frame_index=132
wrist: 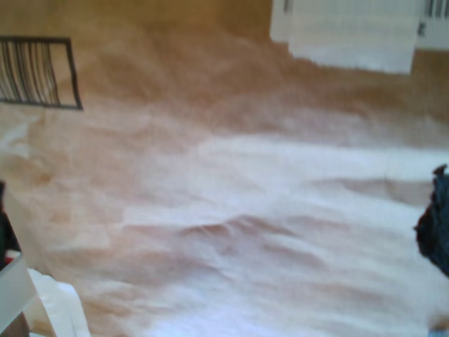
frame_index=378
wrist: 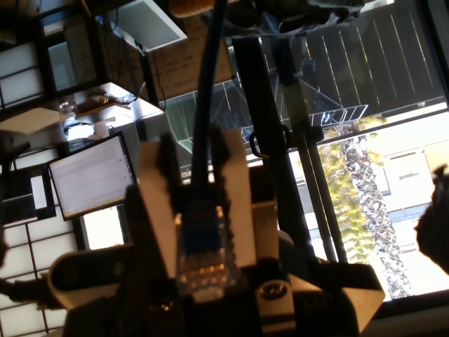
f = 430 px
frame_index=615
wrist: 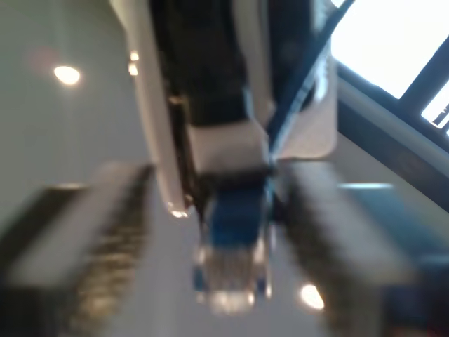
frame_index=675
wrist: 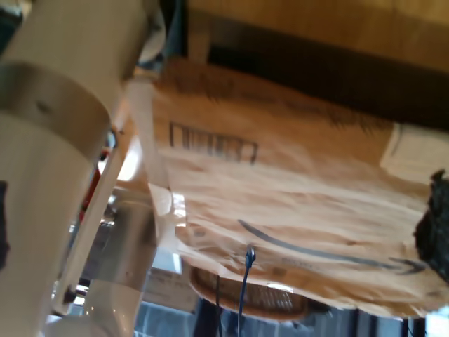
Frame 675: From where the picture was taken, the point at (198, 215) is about 62.9 cm away.
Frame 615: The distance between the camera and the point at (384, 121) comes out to 184.5 cm.
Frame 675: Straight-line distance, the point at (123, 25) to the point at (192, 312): 239.0 cm.
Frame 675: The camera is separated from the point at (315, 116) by 33.6 cm.
